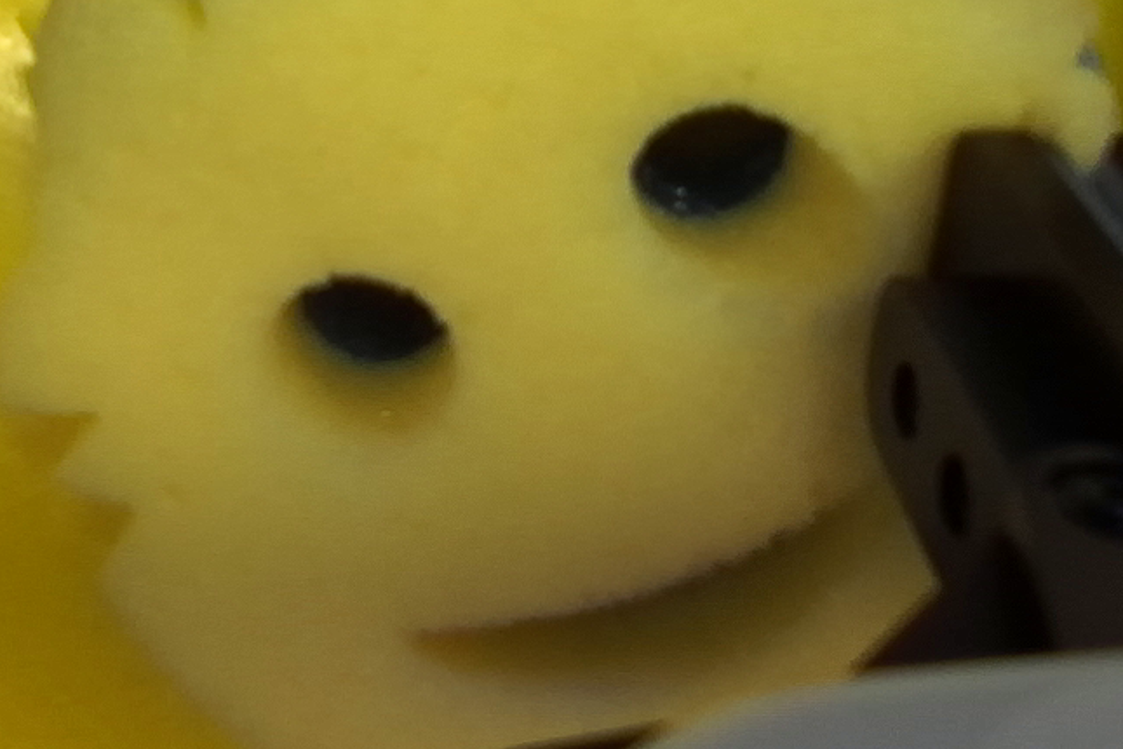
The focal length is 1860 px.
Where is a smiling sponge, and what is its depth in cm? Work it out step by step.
Pixel: (507, 112)
Edge pixels: (81, 490), (1094, 23)
Size in pixels = sqrt((1094 - 81)^2 + (490 - 23)^2) = 1115 px
Actual size: about 9.8 cm
Depth = focal length * actual size / size in pixels = 1860 * 9.8 / 1115 = 16.3 cm
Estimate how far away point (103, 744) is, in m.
0.23
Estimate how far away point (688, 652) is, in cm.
17.7
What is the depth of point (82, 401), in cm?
17.2
